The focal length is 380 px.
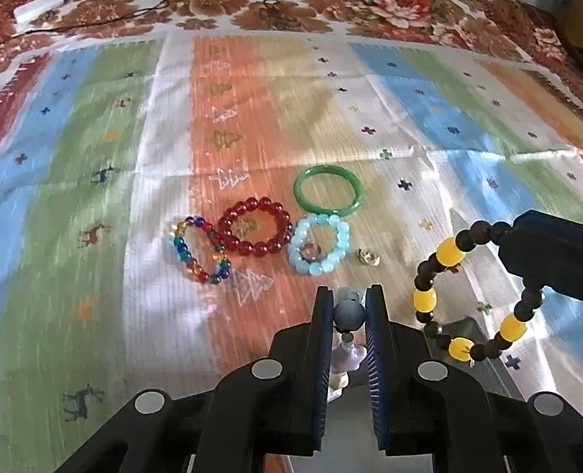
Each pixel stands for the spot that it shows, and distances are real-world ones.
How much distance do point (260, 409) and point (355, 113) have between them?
48.7cm

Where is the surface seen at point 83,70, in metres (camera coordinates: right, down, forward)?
(-0.363, -0.266, 0.525)

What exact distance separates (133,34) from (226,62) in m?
0.25

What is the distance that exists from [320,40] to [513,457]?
0.77 meters

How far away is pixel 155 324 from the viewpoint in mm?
269

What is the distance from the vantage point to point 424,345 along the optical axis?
0.09 metres

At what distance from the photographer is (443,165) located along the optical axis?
17.12 inches

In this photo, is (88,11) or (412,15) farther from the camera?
(412,15)

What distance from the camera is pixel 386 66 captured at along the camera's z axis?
0.64 meters

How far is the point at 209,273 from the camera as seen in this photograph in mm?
313

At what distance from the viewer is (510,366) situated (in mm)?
257

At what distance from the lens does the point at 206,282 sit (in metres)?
0.31

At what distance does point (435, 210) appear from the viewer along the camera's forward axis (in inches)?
15.22

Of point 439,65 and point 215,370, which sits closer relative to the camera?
point 215,370

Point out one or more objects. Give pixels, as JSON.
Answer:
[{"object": "small gold ring", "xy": [370, 258]}, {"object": "white adapter", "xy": [38, 5]}, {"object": "green bangle", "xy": [328, 189]}, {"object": "red bead bracelet", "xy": [256, 226]}, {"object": "light blue bead bracelet", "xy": [319, 245]}, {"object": "pale bead bracelet", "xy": [348, 318]}]

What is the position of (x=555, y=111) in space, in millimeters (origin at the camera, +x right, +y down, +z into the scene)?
(580, -275, 656)

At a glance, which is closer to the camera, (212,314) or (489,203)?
(212,314)

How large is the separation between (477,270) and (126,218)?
13.32 inches
